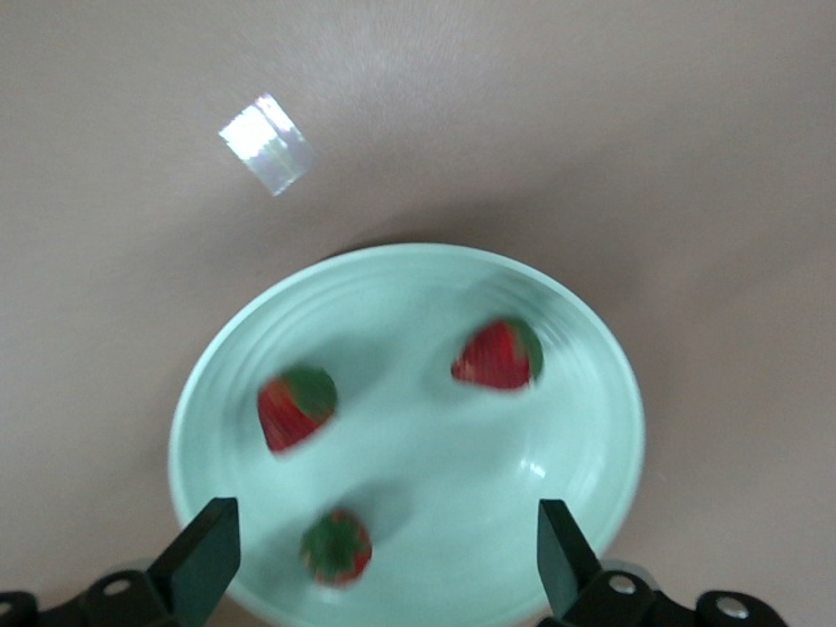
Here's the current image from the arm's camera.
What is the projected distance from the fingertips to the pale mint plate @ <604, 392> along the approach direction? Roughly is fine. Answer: Roughly 0.06m ahead of the tips.
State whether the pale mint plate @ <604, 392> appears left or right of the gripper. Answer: It's right for the pale mint plate @ <604, 392>.
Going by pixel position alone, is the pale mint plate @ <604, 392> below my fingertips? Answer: No.
